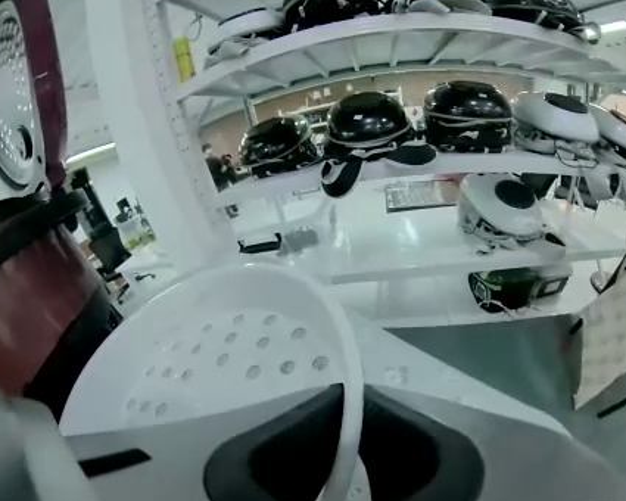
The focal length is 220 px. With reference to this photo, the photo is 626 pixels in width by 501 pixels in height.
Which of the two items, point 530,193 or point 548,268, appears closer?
point 530,193

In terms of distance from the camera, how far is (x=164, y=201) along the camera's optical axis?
0.80m

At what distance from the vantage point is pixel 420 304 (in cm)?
119.9

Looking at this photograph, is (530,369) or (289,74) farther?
(289,74)

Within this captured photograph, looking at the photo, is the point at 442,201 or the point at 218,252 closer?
the point at 218,252

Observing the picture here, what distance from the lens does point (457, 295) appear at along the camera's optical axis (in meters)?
1.17

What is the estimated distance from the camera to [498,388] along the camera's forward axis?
586 millimetres

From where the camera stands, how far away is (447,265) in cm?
79.3

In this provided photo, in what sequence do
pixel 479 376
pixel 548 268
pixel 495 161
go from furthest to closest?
pixel 548 268
pixel 479 376
pixel 495 161

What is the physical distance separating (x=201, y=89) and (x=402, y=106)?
2.360ft

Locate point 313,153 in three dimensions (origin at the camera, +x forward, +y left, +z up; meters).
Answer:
(0.971, 0.007, 0.430)

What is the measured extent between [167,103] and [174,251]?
1.916 ft

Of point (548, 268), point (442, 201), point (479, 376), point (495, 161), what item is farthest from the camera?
point (442, 201)

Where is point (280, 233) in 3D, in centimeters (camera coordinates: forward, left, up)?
(76.3, 11.0, 5.8)

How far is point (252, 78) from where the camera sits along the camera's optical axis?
36.30 inches

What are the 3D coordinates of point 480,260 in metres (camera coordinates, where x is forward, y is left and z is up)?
(0.742, -0.668, -0.024)

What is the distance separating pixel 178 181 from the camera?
0.81 meters

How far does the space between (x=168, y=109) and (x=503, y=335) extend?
5.503 feet

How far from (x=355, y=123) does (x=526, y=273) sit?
3.758ft

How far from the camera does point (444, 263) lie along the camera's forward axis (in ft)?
2.62

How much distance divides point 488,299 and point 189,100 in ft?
5.46

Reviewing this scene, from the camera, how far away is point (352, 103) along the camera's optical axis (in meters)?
0.72

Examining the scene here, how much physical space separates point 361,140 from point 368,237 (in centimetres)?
53.7
